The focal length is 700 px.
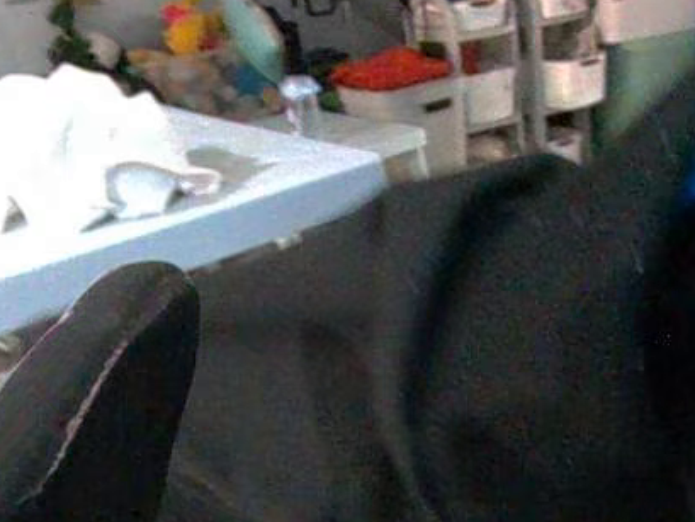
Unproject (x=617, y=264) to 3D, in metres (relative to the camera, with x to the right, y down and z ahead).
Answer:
(0.031, 0.000, 0.079)

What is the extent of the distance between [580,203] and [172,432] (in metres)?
0.06

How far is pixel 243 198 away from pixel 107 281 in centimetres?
52.1

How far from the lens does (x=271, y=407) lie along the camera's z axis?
0.437 feet

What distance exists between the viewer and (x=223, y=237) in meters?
0.59

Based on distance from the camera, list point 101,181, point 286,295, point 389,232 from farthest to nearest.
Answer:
point 101,181, point 286,295, point 389,232

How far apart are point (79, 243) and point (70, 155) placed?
0.07m

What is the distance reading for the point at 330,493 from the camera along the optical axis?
12.4 cm

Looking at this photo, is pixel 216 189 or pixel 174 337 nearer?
pixel 174 337

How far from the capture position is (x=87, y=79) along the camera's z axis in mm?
647

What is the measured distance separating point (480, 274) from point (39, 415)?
5.6 centimetres

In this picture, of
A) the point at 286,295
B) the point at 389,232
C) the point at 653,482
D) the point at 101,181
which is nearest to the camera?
the point at 653,482

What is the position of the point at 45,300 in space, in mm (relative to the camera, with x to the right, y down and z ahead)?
(-224, 29, 524)

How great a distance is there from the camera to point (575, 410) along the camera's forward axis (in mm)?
84

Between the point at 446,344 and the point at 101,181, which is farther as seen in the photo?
the point at 101,181

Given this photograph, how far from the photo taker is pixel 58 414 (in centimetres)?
6.6

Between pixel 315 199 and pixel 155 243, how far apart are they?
15.2cm

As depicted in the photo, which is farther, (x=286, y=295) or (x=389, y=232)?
(x=286, y=295)

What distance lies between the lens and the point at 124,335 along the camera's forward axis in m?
0.08

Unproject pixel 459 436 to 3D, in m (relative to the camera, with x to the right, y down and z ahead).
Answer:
(0.015, 0.024, 0.094)

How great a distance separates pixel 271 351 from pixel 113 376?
2.51 inches

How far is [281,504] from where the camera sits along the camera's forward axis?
0.438ft

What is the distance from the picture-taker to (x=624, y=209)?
3.15 inches
